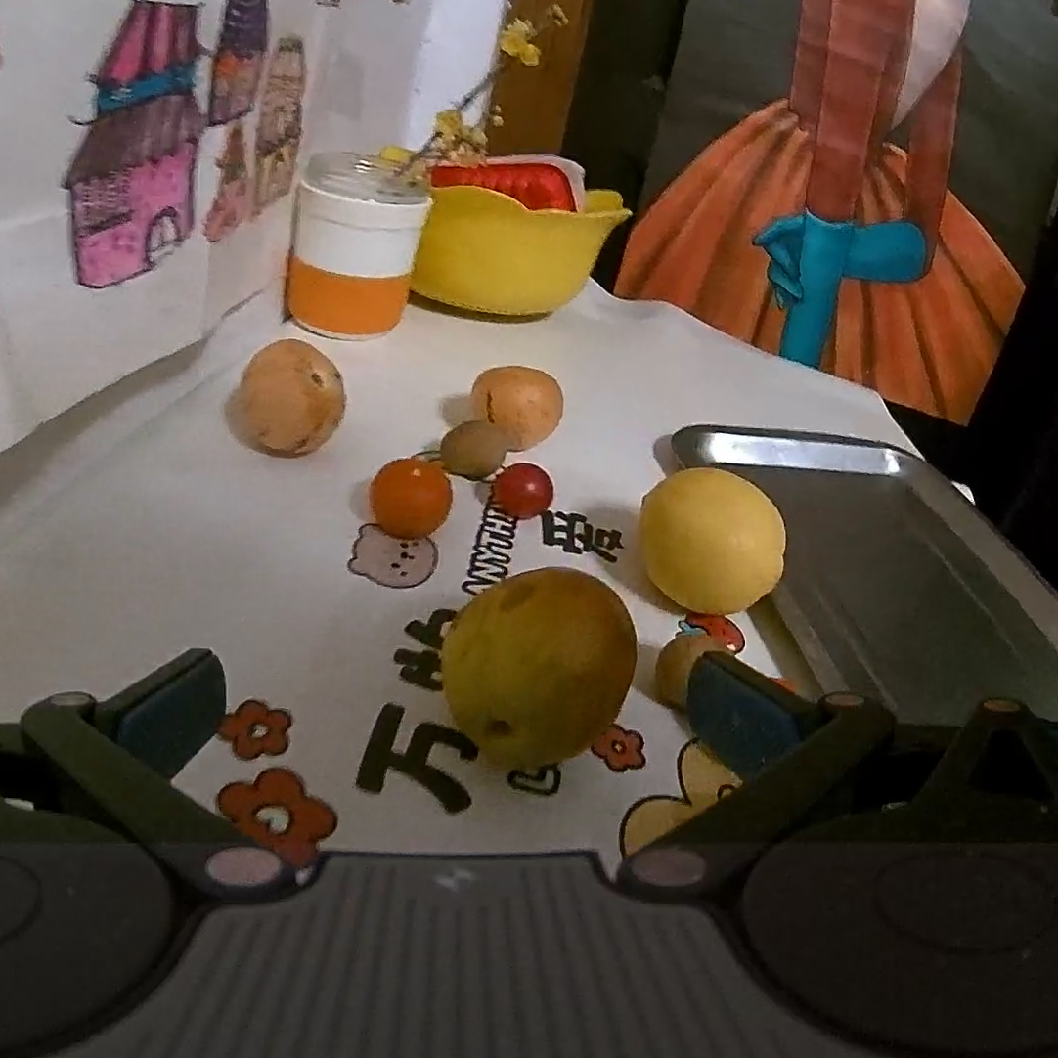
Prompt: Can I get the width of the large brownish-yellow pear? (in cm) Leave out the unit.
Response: 5.5

